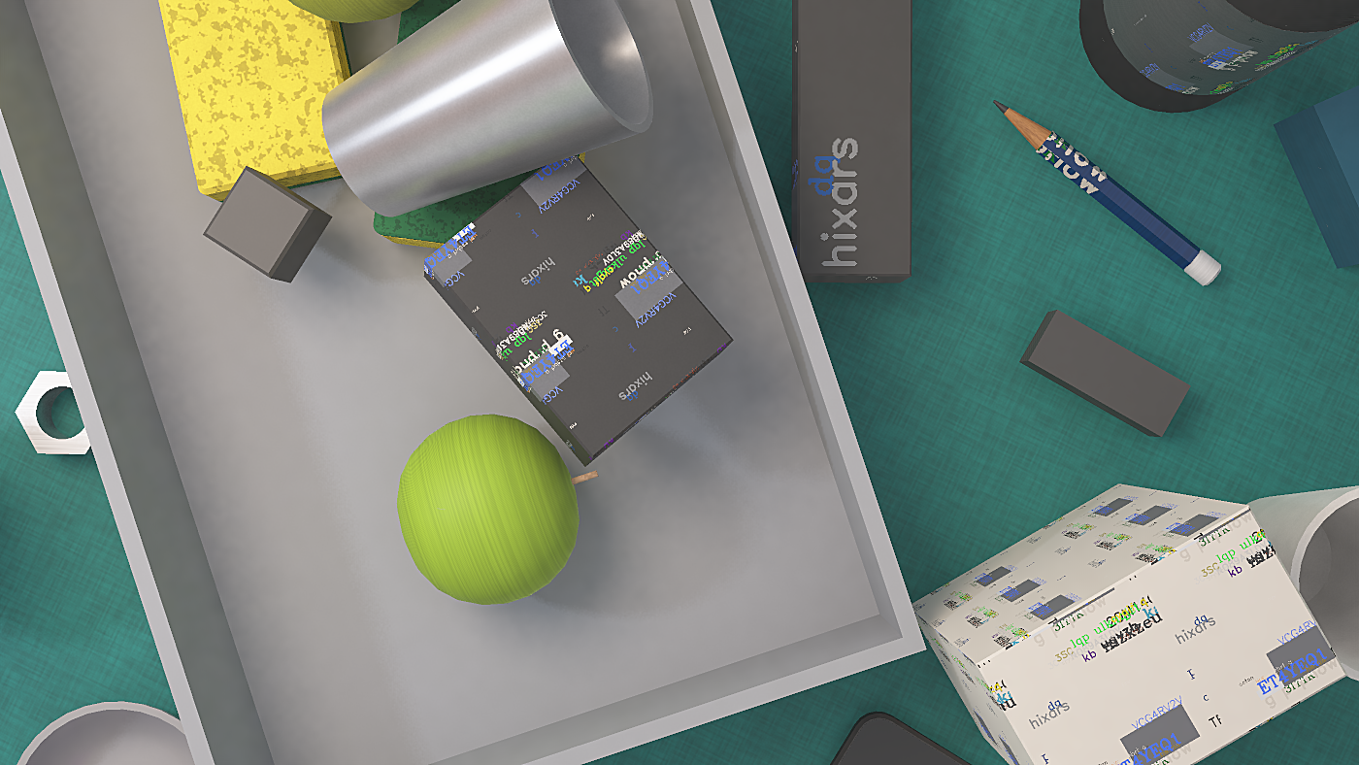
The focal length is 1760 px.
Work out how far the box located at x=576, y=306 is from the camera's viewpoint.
626 mm.
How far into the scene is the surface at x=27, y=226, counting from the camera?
629 mm.
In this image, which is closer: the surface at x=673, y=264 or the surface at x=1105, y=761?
The surface at x=1105, y=761.
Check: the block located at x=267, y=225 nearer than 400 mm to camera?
No.
